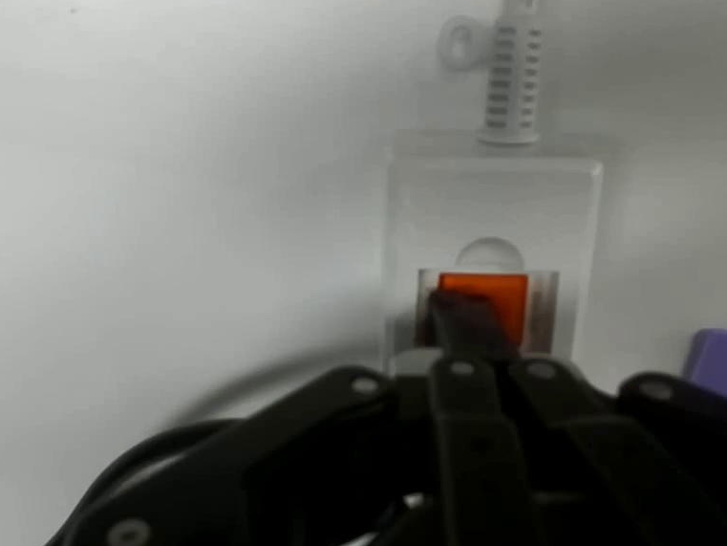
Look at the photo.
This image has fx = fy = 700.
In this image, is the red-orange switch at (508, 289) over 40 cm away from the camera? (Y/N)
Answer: N.
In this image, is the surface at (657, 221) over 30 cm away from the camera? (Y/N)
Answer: N.
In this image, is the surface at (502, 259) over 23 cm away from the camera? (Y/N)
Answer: N.
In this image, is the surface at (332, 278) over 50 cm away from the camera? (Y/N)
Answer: N.
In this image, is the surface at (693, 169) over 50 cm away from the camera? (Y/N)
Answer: N.
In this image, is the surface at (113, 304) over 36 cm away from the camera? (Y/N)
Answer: N.
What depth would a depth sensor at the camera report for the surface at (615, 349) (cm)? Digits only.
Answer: 21.8
